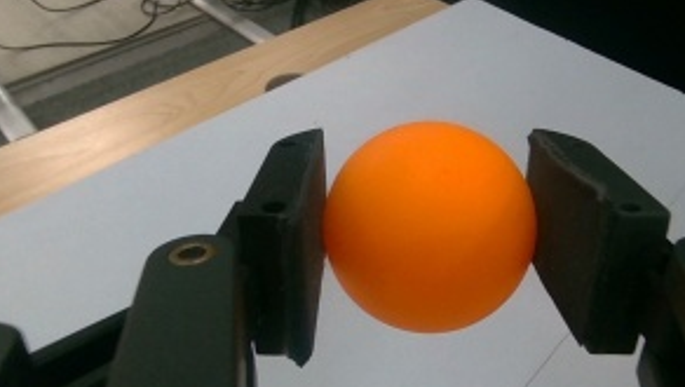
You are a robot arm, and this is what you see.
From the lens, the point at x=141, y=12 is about 6.6 ft away.
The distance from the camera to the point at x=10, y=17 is 6.5 ft.
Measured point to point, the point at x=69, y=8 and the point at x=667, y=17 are 6.6 ft apart.
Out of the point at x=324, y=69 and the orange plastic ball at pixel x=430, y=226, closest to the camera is the orange plastic ball at pixel x=430, y=226.
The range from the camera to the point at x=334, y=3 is 6.4 ft.
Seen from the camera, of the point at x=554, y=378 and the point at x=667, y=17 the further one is the point at x=667, y=17.
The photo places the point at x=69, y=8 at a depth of 6.7 ft.
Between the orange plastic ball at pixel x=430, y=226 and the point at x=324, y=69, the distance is 1.3 ft.
